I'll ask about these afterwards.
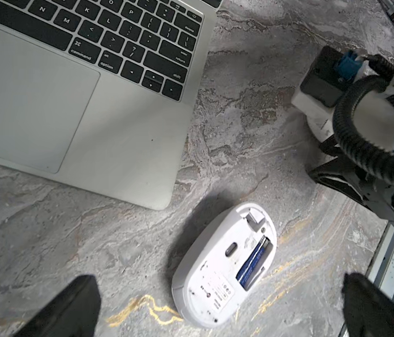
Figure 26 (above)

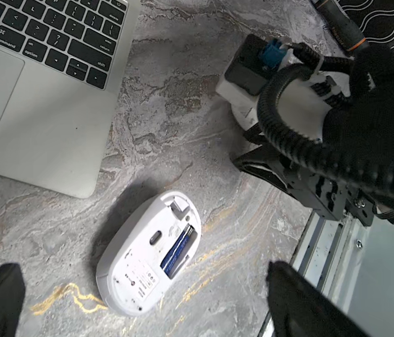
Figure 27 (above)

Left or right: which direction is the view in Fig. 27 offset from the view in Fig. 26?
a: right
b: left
a
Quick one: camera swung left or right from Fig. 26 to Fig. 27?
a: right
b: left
a
